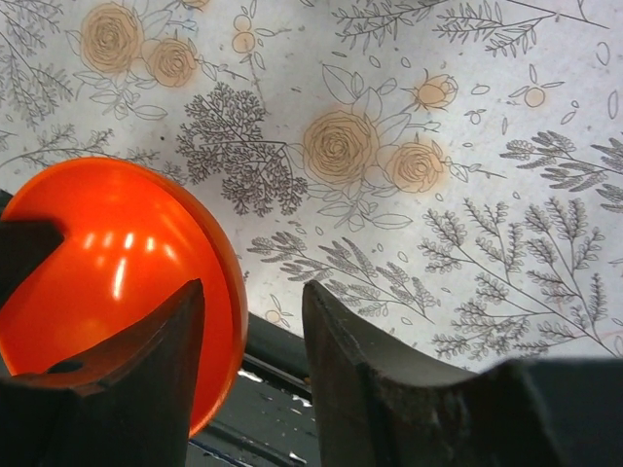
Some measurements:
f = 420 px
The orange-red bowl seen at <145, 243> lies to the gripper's left.
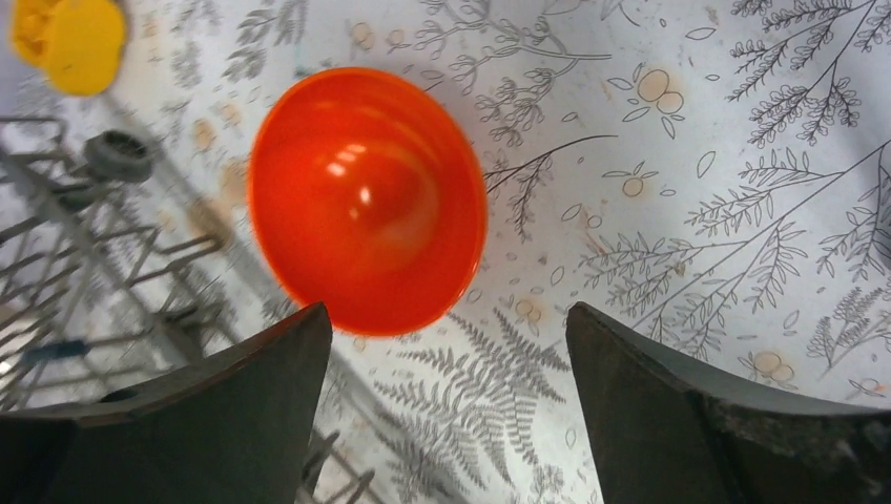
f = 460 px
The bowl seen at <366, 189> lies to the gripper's left.
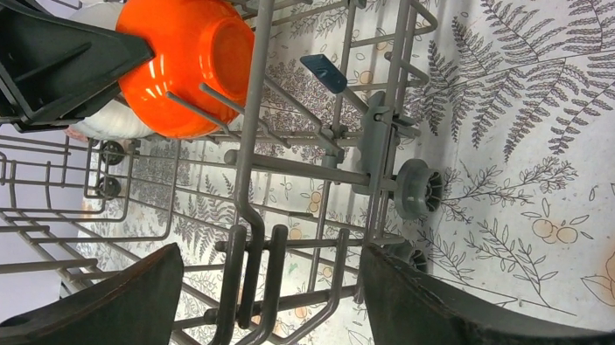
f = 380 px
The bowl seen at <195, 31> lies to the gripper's left.
